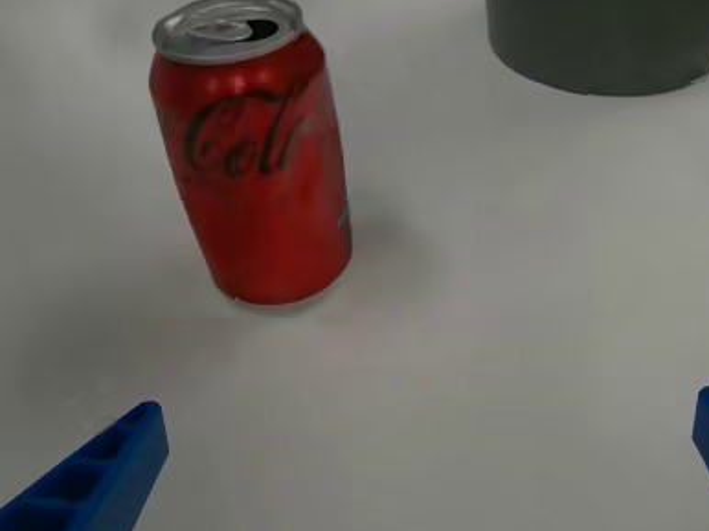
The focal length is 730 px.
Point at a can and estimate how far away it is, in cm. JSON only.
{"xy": [247, 112], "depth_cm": 25.7}
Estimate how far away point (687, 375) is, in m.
0.288
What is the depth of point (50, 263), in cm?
34.0
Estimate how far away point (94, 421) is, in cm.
27.1
